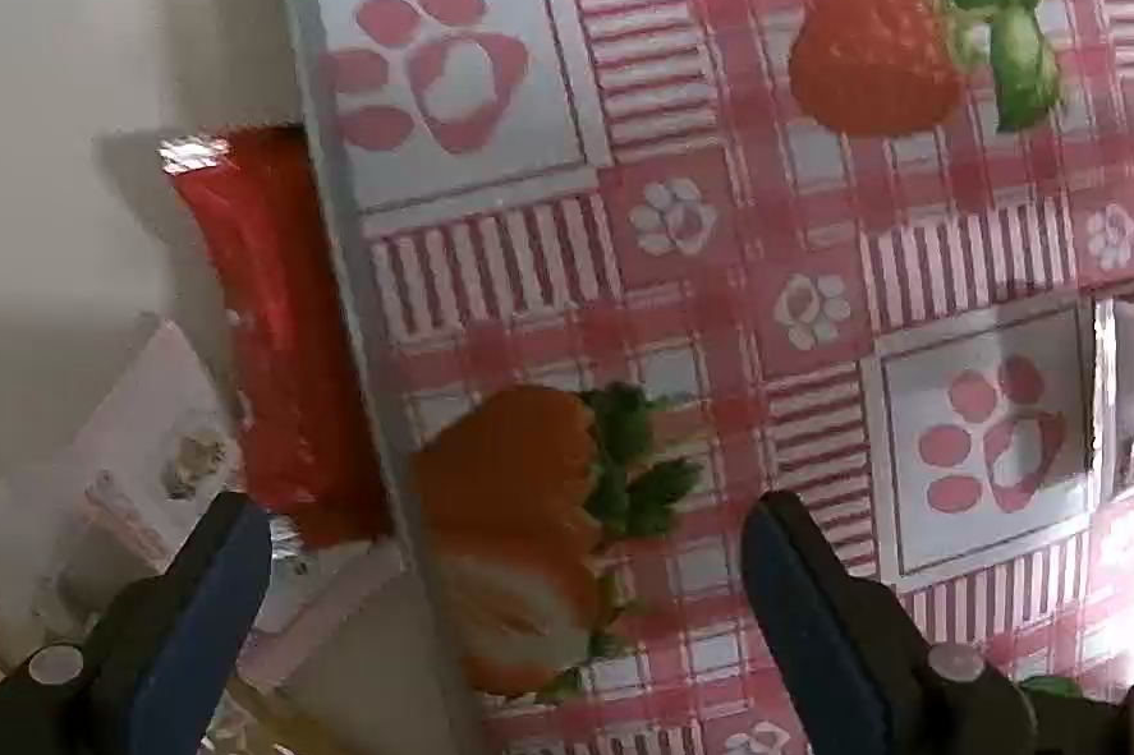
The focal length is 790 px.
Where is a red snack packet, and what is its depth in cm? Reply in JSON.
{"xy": [306, 442], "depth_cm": 16.5}
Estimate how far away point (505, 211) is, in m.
0.185
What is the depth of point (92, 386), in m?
0.191
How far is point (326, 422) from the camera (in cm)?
16.6
